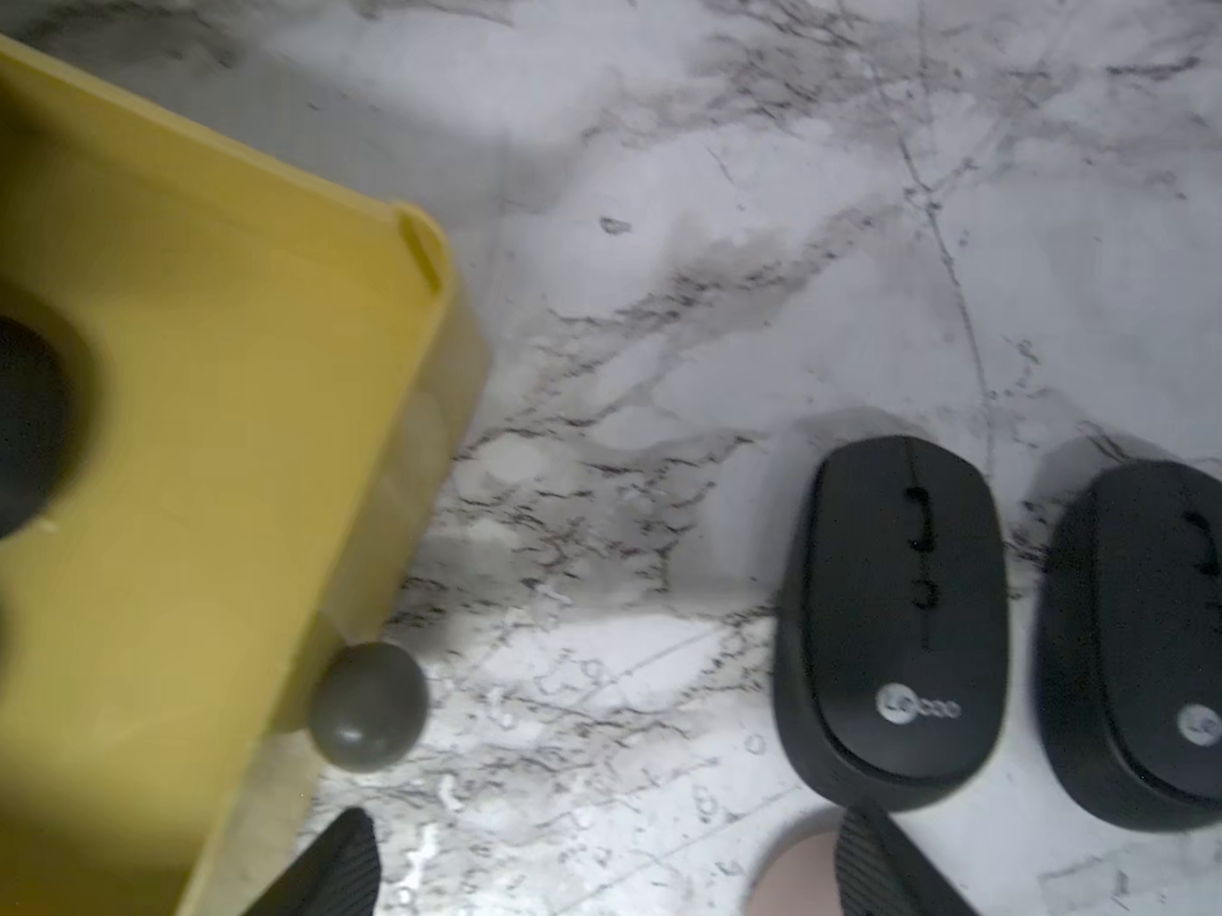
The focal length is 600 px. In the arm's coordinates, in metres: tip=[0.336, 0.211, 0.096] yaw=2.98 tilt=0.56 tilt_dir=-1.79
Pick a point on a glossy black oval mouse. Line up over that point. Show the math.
Glossy black oval mouse: pixel (1162, 636)
Going straight down, the gripper lands at: (588, 724)
Gap right in the picture ≈ 0.156 m
Gap up in the picture ≈ 0.027 m
Picture right, in the arm's axes = (cos(yaw), sin(yaw)) = (cos(2.98), sin(2.98)) = (-0.987, 0.161)
Picture up, in the arm's axes = (-sin(yaw), cos(yaw)) = (-0.161, -0.987)
Move = gap right × picture right + gap up × picture up = 0.156 × (-0.987, 0.161) + 0.027 × (-0.161, -0.987) = (-0.158, -0.002) m
Goal = tip + move = (0.336, 0.211) + (-0.158, -0.002) = (0.178, 0.209) m
Distance to move = √((-0.158)² + (-0.002)²) = 0.158 m
Lined up before the move (within 0.02 m)? 0.158 ≥ 0.02, so no
